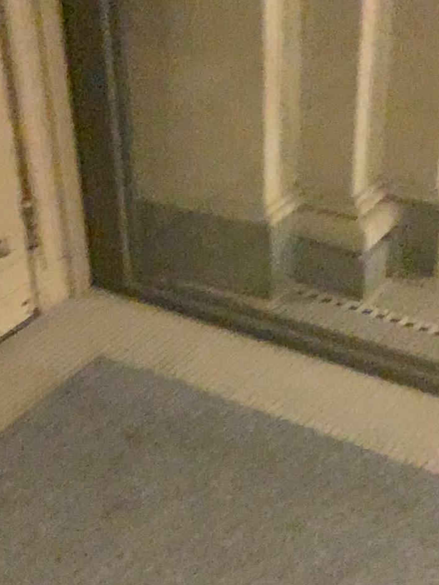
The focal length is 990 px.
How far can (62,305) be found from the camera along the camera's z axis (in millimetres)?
2816

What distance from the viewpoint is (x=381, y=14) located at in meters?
2.54

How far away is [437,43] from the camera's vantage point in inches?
104

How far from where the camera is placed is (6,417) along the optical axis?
7.76 feet

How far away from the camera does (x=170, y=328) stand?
2698mm

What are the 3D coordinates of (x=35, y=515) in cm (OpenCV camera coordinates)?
(-38, 46, 208)

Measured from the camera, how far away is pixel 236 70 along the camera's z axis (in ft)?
8.50

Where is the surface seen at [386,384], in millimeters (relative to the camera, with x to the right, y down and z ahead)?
(415, 229, 2448)

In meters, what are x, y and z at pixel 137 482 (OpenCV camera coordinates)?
(-0.18, 0.41, 2.16)

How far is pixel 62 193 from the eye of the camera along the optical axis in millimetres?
2743

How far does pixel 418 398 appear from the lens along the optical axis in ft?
7.86

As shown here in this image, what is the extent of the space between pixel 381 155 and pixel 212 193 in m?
0.48

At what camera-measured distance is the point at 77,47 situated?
2573mm
